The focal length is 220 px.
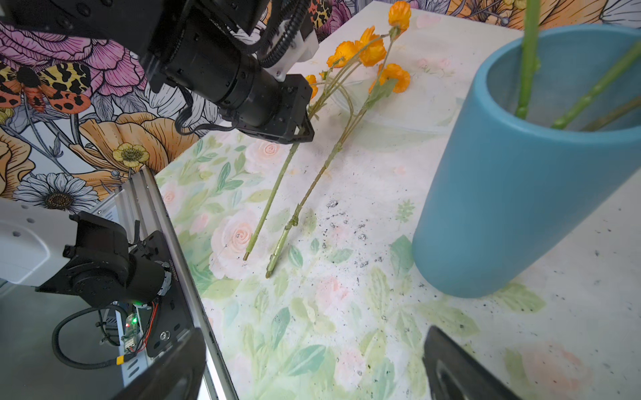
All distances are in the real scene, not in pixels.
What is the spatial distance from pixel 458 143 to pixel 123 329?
19.51 inches

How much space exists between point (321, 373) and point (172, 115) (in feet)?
1.889

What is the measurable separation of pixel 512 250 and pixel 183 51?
0.879 feet

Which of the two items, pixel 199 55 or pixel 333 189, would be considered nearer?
pixel 199 55

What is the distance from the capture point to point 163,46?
17.2 cm

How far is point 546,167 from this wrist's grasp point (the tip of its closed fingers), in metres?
0.119

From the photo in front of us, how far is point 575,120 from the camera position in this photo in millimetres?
122

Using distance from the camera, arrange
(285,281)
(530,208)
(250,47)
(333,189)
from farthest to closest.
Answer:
(333,189) → (285,281) → (250,47) → (530,208)

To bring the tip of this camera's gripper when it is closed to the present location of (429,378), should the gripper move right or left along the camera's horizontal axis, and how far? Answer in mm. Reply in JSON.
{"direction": "right", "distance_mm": 47}

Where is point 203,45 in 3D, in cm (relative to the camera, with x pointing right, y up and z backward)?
(-8.8, 12.4, -17.8)

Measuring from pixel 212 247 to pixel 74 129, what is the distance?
36.3cm

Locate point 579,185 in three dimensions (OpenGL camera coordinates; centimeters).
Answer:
(11.3, 1.1, -9.5)

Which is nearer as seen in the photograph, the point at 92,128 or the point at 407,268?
the point at 407,268

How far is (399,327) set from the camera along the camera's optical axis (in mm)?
257

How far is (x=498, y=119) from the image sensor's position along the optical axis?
0.319 feet

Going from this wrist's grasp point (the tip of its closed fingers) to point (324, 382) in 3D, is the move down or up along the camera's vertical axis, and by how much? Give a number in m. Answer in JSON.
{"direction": "down", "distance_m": 0.131}

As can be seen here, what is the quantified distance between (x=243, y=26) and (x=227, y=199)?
28.7cm

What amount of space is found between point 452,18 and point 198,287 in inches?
27.41

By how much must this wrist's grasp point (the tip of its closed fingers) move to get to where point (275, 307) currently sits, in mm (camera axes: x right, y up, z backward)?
(-51, -72, -212)

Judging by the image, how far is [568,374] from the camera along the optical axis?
0.205 metres

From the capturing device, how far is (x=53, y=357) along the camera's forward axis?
1.225 feet

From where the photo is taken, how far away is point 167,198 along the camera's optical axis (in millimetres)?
471

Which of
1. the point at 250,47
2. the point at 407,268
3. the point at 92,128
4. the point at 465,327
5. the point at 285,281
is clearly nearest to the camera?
the point at 250,47

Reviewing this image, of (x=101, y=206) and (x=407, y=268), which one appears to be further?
(x=101, y=206)

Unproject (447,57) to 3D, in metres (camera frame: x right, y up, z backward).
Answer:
(0.254, 0.276, -0.428)

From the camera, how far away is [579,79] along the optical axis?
114 mm

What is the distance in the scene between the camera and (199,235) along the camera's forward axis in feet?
1.324
